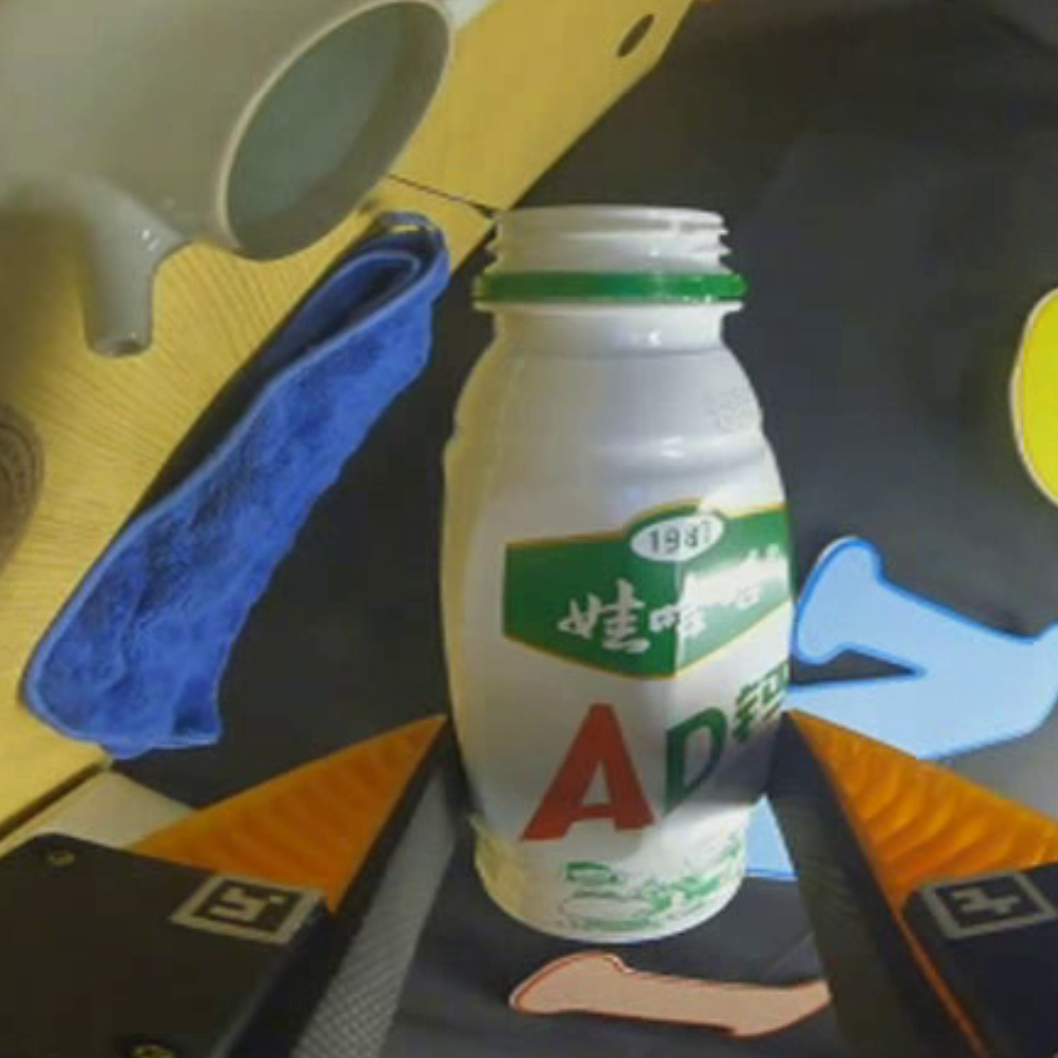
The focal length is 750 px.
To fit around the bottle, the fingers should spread 5.4 centimetres.
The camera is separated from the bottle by 10.1 centimetres.
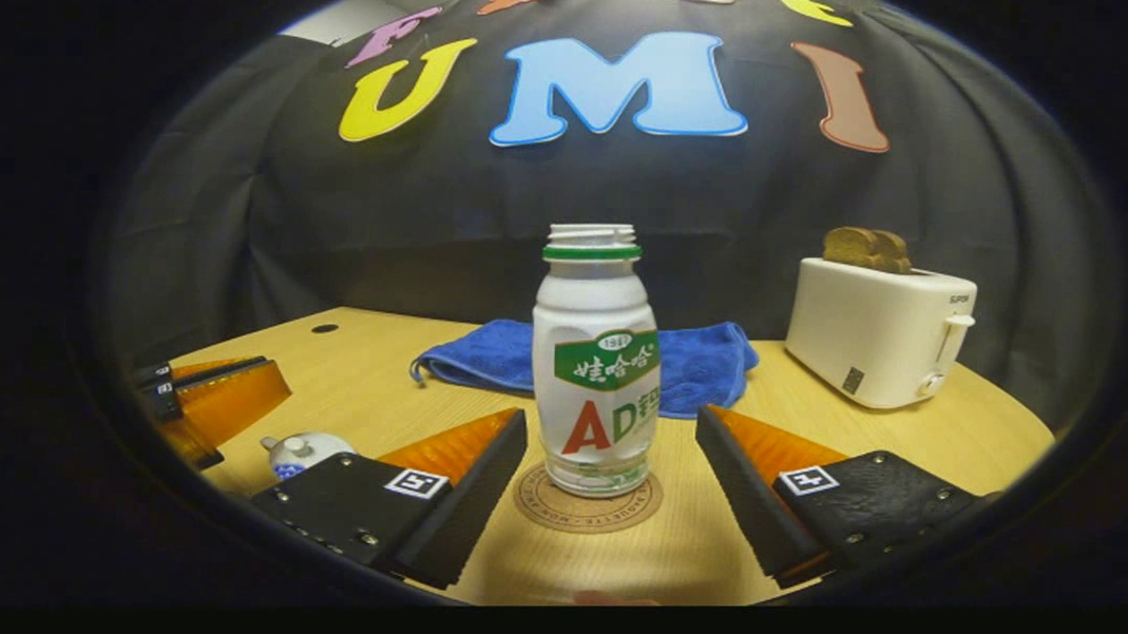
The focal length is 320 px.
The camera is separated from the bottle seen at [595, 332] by 12.4 centimetres.
